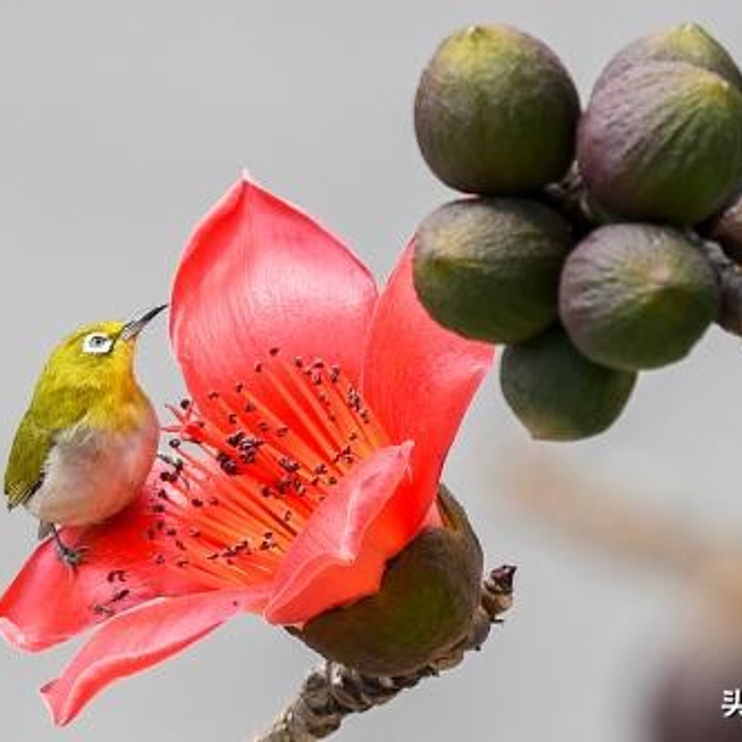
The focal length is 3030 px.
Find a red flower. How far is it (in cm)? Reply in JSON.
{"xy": [261, 453], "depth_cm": 70.8}
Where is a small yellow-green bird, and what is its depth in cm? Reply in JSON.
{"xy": [83, 433], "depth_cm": 87.1}
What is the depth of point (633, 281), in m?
0.507
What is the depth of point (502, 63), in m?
0.544
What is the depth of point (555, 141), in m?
0.543
